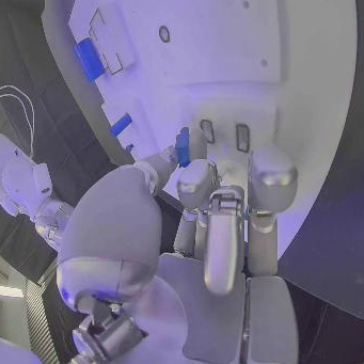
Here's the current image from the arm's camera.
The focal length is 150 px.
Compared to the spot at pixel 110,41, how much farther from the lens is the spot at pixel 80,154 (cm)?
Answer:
The spot at pixel 80,154 is farther by 80.6 cm.
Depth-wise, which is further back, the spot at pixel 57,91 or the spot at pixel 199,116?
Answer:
Probably the spot at pixel 57,91.
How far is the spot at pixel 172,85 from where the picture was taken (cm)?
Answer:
It's about 13.6 cm away.
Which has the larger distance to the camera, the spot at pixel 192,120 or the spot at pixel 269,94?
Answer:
That would be the spot at pixel 192,120.
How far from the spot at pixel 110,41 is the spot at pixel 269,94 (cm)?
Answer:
The distance is about 17.2 cm.
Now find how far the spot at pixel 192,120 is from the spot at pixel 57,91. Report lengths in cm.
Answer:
It comes to 106.8 cm.
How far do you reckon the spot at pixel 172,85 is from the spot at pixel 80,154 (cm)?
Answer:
I get 110.9 cm.
